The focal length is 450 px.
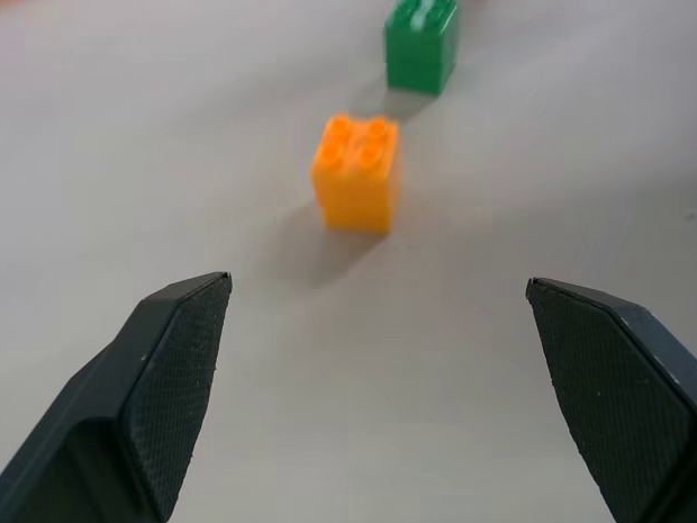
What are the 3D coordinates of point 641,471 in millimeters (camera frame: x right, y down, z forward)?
(44, 32, 66)

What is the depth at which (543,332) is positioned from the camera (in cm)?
9.7

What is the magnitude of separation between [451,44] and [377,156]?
0.103m

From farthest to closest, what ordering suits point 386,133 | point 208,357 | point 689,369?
point 386,133 > point 208,357 > point 689,369

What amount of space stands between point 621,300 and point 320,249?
144mm

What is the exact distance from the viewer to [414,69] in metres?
0.242

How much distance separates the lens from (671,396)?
0.060 metres

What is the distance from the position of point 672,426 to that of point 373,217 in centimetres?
15.1

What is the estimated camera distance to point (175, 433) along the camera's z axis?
0.229ft

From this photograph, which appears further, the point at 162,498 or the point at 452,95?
the point at 452,95

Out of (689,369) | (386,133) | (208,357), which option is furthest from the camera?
(386,133)

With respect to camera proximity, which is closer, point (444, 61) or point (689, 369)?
point (689, 369)

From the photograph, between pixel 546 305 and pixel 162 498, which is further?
pixel 546 305

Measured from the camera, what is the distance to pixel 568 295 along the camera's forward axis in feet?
0.286

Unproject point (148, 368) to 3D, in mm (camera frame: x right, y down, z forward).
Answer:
(-28, 15, 63)

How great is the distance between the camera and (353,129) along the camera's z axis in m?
0.197

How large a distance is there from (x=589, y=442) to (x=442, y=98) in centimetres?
20.9

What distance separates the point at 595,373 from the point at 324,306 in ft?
0.415

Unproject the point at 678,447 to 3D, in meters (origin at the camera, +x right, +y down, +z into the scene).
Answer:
(0.045, 0.025, 0.059)

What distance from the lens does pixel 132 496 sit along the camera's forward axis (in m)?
0.063

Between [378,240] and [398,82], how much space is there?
0.342ft

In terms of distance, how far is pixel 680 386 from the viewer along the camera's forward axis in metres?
0.060

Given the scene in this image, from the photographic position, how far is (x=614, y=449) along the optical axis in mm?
72
